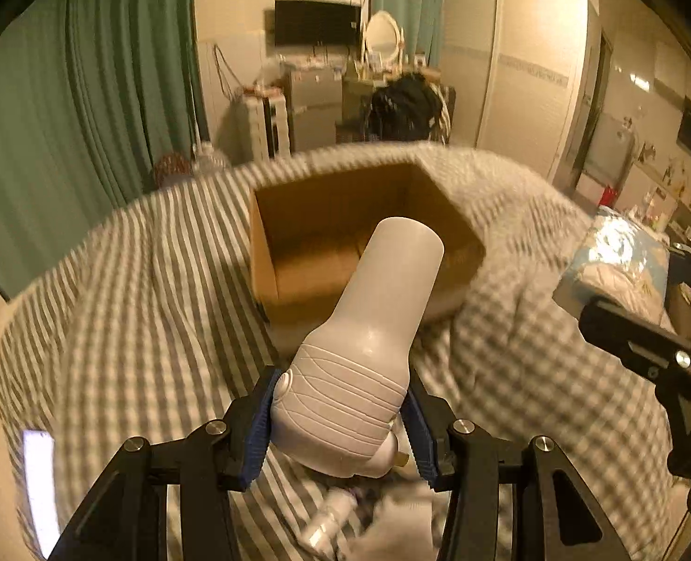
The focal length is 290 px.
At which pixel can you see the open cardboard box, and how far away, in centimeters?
(349, 241), 40.5 centimeters

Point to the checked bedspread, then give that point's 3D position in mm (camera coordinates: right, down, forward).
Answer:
(130,307), at (-228, 25, 242)

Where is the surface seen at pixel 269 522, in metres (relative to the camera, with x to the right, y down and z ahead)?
(-0.057, 0.182, 0.154)

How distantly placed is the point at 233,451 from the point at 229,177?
1.756ft

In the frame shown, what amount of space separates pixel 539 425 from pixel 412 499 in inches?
4.71

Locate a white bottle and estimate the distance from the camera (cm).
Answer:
(370, 348), 9.3 cm

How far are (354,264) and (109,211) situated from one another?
83.98 inches

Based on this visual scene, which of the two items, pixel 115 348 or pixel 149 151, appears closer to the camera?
pixel 115 348

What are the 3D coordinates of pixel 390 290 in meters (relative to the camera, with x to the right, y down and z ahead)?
(0.017, 0.004, 0.108)

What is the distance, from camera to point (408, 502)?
0.167m

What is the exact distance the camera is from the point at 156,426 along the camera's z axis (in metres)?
0.169

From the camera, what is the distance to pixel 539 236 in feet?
1.402

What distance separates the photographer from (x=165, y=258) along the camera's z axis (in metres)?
0.327

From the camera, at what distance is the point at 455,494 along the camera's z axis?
0.050 m

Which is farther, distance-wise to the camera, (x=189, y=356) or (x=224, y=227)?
(x=224, y=227)

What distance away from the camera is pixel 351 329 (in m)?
0.099

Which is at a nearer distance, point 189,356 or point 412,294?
point 412,294

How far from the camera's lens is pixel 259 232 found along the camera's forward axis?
1.016ft

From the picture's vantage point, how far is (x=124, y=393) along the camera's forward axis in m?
0.171

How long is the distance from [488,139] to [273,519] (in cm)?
289.9
